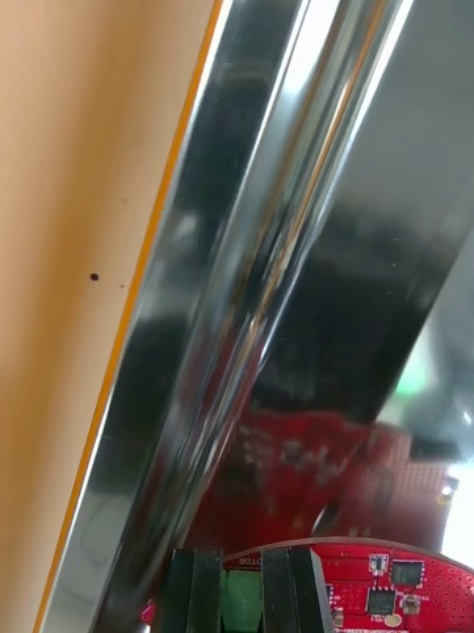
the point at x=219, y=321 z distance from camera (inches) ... 4
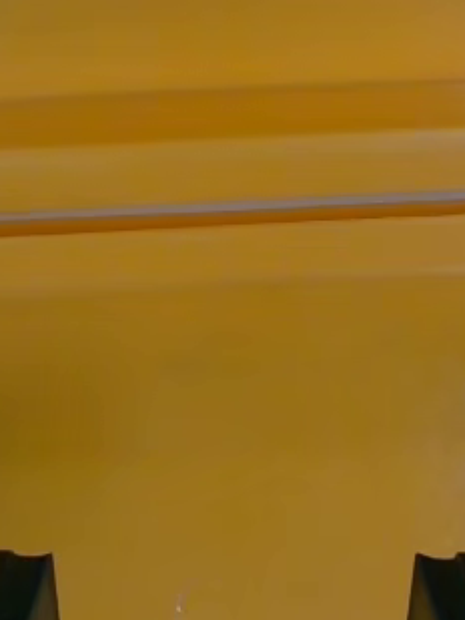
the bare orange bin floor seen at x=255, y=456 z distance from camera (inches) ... 11
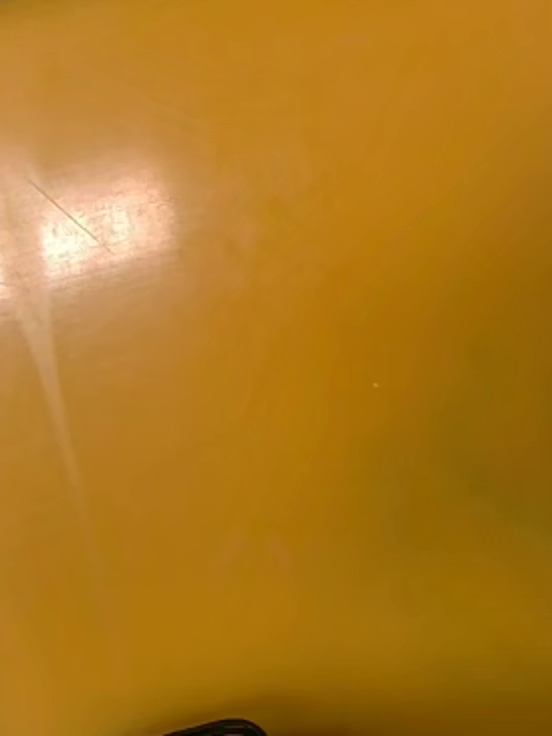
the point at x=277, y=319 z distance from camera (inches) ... 4
